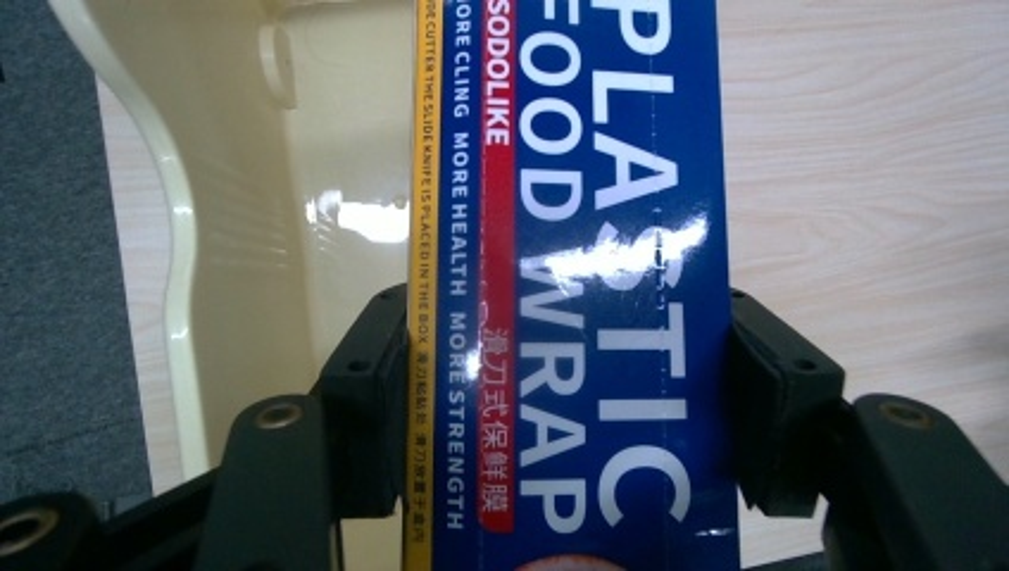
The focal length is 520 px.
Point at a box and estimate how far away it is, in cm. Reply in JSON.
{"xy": [569, 474], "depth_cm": 8.4}
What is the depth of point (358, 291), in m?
0.349
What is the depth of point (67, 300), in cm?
94.2
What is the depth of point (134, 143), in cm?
33.8
